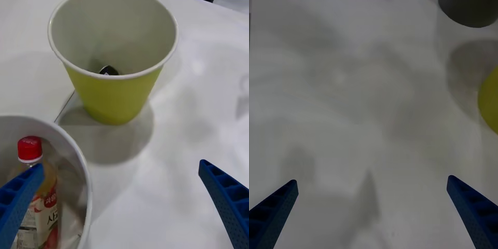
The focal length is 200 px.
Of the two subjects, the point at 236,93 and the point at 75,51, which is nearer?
the point at 75,51

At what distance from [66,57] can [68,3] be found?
93mm

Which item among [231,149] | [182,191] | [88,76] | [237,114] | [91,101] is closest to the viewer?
[88,76]

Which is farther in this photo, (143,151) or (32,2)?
(32,2)

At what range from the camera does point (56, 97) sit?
516 millimetres

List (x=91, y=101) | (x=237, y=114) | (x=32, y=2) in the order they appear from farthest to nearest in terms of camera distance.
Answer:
(x=32, y=2) → (x=237, y=114) → (x=91, y=101)

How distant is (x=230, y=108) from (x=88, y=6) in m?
0.417

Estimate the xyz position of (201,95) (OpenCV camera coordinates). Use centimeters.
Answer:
(20.6, -7.8, 53.8)

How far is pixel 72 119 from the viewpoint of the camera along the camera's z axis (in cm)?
49.5

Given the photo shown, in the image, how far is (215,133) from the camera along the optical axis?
1.628 feet

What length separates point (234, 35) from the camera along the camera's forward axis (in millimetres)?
632

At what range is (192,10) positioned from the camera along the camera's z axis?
0.670m

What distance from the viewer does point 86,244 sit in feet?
1.302

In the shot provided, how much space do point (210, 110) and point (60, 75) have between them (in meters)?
0.407

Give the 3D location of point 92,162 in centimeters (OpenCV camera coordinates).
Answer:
(-7.0, 8.3, 45.6)

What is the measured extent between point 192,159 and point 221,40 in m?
0.402

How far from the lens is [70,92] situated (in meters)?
0.523

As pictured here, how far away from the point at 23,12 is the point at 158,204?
686 mm

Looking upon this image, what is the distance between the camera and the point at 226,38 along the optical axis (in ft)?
2.049

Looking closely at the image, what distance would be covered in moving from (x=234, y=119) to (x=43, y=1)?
0.692 metres

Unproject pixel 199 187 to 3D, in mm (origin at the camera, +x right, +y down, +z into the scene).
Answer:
(160, 135, 445)

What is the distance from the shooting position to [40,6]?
2.105 feet

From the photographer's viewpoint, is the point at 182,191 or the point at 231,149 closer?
the point at 182,191
